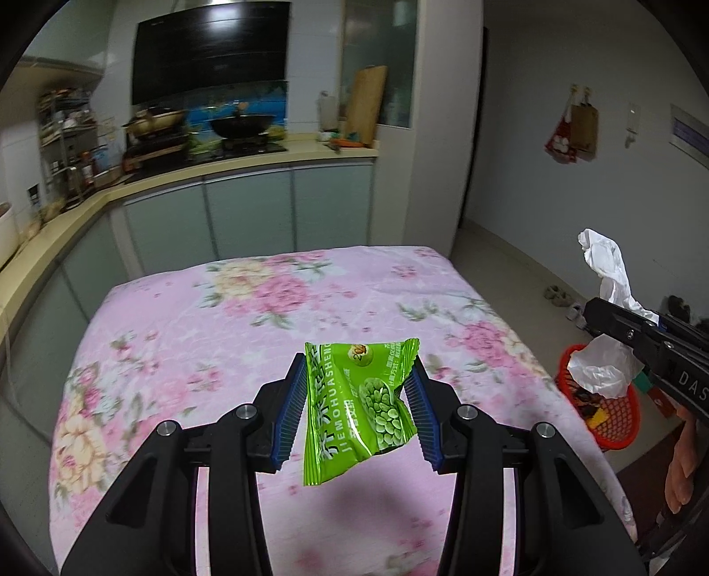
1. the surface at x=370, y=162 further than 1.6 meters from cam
No
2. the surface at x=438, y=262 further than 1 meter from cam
No
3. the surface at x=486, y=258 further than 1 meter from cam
Yes
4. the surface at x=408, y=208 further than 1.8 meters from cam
No
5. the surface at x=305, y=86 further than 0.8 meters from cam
Yes
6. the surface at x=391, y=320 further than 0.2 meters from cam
Yes
